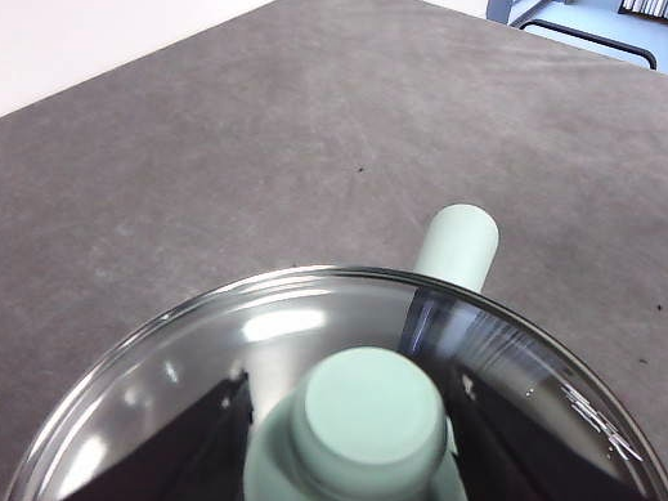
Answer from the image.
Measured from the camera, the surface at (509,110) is 22.9 in away.
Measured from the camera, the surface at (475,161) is 20.3 in away.
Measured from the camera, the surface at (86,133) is 20.2 in away.
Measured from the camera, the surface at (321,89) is 23.5 in away.
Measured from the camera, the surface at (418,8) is 30.3 in away.
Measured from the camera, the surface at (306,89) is 23.4 in away.
